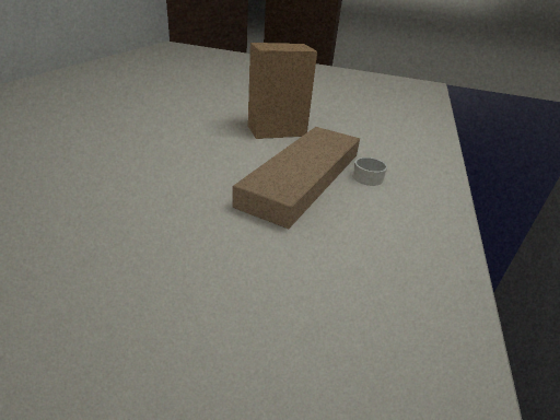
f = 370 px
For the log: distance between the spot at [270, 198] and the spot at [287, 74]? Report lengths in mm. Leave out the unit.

214

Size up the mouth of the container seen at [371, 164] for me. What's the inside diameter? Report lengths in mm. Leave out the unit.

34

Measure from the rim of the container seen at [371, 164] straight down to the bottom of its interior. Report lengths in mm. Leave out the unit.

16

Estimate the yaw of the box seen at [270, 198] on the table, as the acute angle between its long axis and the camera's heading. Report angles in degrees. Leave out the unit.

26

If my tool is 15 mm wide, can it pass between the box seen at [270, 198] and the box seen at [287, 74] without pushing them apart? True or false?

True

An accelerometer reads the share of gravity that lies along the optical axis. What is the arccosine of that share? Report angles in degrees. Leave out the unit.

56

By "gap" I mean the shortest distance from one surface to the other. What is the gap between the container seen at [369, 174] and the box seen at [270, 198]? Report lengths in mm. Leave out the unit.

13

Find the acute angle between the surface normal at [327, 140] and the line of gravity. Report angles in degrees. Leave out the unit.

0

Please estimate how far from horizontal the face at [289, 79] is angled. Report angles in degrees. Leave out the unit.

90

